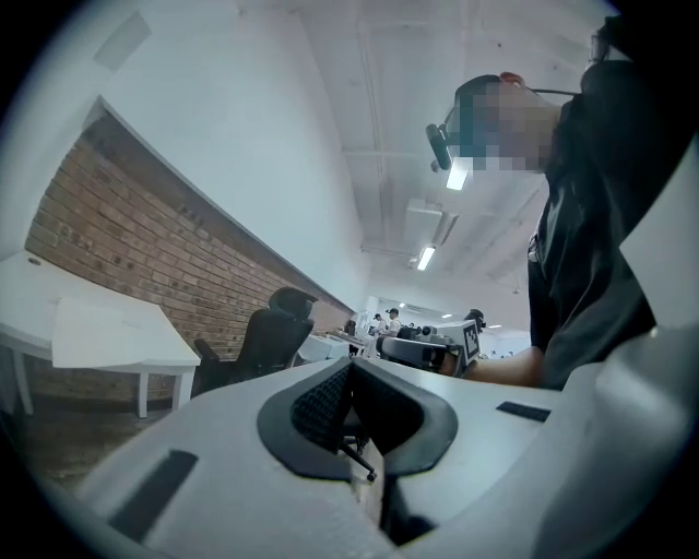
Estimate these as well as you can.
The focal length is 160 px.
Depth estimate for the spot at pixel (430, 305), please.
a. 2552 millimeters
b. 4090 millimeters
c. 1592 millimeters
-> b. 4090 millimeters
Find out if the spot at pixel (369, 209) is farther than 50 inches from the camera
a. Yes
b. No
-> a. Yes
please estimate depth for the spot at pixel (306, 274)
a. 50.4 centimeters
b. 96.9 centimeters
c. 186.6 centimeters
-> c. 186.6 centimeters
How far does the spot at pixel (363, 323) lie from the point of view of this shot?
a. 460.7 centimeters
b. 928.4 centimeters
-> a. 460.7 centimeters
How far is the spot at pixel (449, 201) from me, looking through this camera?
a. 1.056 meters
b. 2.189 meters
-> b. 2.189 meters
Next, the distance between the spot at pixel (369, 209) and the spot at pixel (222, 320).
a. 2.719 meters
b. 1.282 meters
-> a. 2.719 meters
